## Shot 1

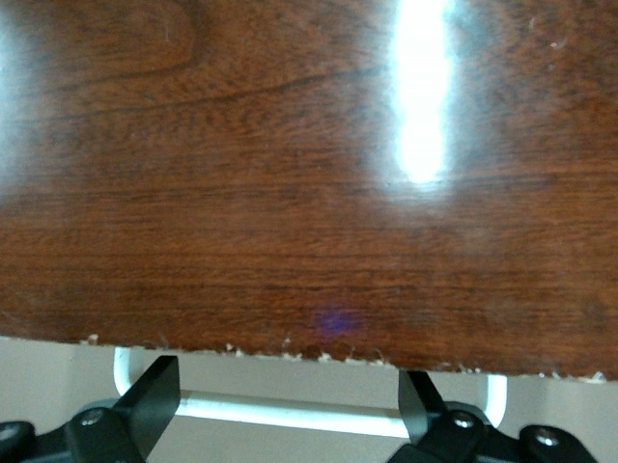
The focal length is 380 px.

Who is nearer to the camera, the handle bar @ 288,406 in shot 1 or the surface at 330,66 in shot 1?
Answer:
The surface at 330,66 in shot 1
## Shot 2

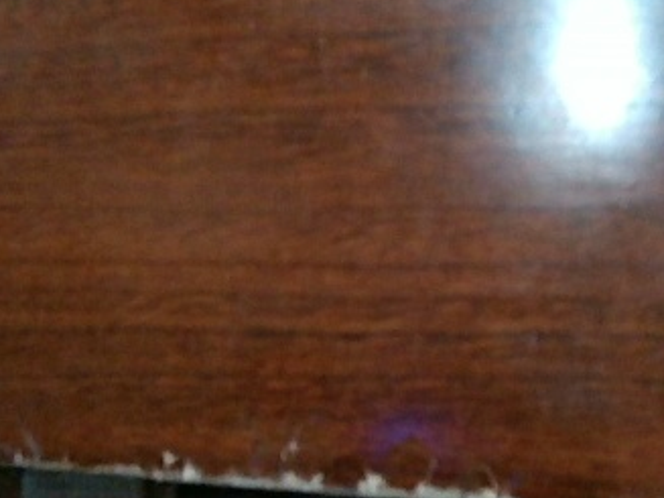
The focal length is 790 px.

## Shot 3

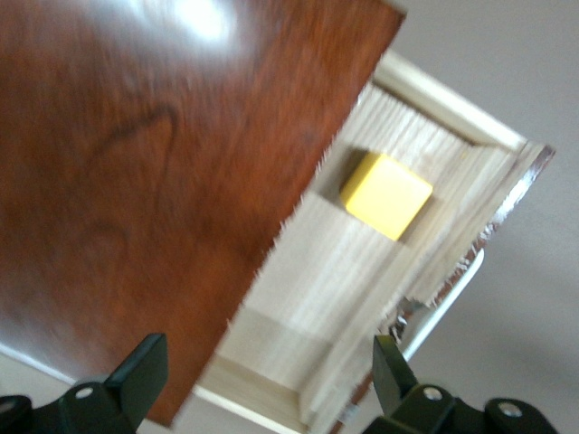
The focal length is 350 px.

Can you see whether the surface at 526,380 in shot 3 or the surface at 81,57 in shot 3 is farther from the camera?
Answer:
The surface at 526,380 in shot 3
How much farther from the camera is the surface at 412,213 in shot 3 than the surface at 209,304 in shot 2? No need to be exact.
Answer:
16 cm
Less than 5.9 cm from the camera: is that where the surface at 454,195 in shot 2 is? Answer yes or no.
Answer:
No
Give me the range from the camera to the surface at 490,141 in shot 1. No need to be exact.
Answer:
11 cm
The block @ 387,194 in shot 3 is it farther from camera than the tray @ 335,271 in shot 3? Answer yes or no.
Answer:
No
